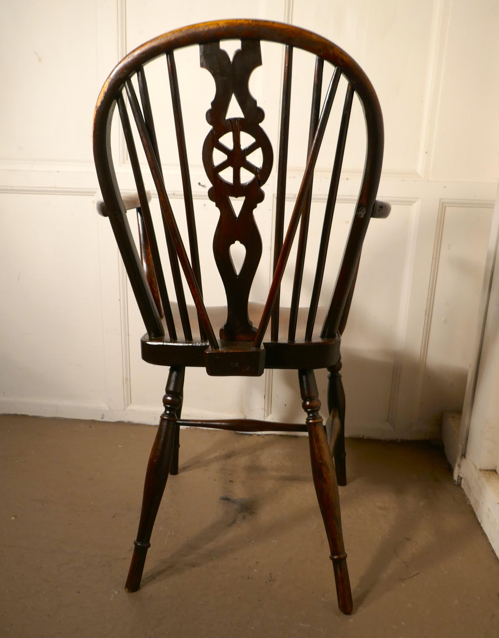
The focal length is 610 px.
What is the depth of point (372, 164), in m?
1.004
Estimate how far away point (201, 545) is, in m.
1.336
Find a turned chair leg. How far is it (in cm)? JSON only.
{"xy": [327, 487], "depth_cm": 113.8}
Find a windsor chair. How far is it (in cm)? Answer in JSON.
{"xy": [245, 229], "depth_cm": 103.0}
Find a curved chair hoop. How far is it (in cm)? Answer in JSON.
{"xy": [304, 193], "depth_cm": 99.6}
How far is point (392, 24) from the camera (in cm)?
158.6
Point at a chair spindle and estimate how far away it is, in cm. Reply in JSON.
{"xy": [281, 182], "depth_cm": 99.0}
